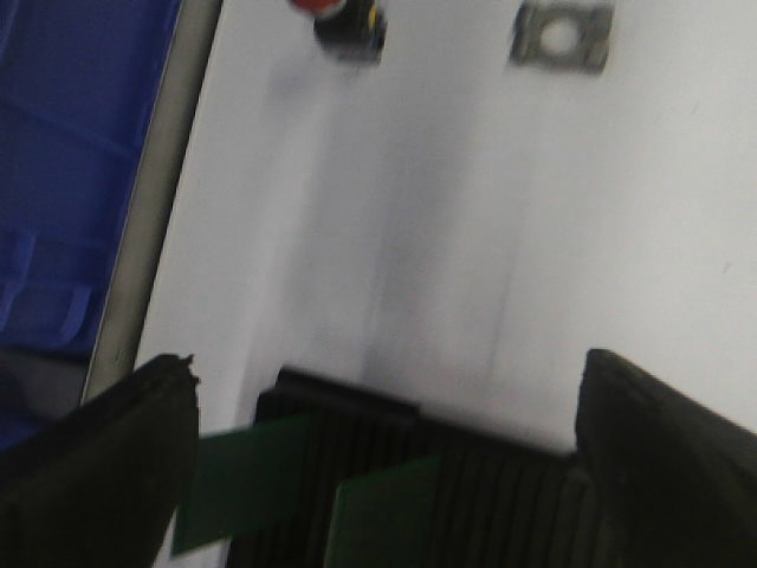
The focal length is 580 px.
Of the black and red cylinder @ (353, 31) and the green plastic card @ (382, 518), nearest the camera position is the green plastic card.
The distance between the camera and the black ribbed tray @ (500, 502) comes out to 28.3 centimetres.
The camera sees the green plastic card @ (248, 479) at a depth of 29.2 centimetres.
